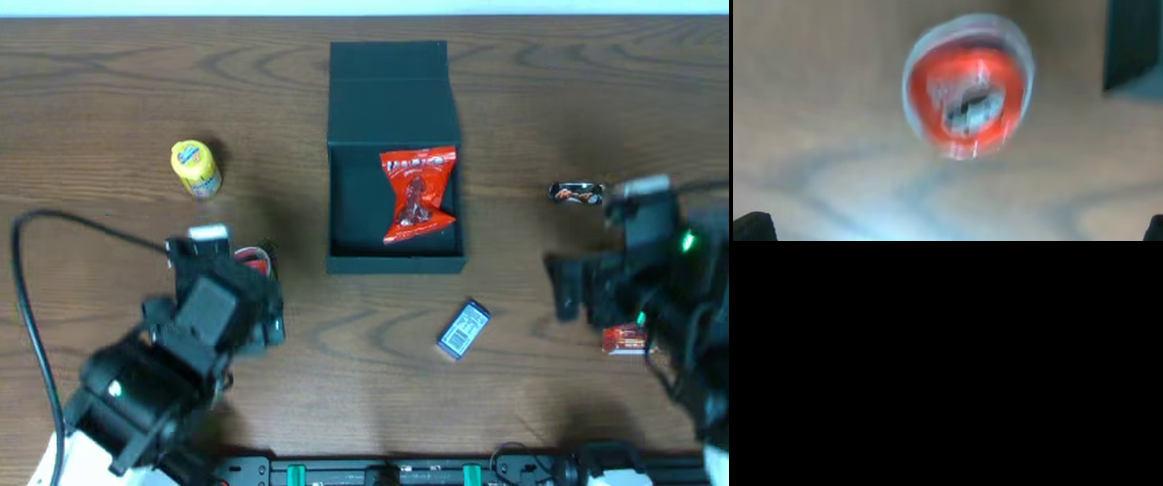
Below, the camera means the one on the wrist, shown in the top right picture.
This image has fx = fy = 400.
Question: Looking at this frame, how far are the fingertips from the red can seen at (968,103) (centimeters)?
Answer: 11.9

